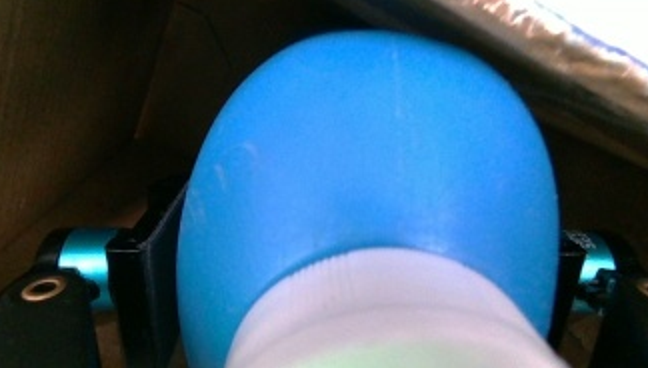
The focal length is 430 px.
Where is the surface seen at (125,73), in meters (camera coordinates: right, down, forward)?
(-0.077, -0.043, 0.161)

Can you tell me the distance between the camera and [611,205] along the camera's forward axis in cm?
13.3

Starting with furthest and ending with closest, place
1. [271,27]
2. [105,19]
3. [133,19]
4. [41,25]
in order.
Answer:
1. [271,27]
2. [133,19]
3. [105,19]
4. [41,25]

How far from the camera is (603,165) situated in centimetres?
13.6

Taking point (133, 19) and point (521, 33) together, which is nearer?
point (521, 33)

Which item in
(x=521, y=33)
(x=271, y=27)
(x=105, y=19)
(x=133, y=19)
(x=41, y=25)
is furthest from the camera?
(x=271, y=27)

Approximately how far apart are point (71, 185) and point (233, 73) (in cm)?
9.8

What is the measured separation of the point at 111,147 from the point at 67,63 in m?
0.073

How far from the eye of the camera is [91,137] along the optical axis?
5.73 inches

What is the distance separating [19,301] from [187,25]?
0.163 meters

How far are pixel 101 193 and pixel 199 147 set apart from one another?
7.2 centimetres

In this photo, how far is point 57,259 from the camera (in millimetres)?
86

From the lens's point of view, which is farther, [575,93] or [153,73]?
[153,73]

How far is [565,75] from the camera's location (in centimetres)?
5.4

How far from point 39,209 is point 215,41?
119mm

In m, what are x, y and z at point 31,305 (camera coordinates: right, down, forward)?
(-0.052, 0.021, 0.071)

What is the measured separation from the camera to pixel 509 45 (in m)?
0.054

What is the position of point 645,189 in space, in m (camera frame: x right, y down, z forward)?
(0.084, 0.001, 0.121)

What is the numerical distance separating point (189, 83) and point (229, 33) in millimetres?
31

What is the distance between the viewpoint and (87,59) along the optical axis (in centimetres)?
11.9

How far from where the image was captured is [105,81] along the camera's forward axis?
141 mm

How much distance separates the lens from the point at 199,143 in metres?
0.220

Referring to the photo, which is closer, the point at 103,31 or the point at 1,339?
the point at 1,339
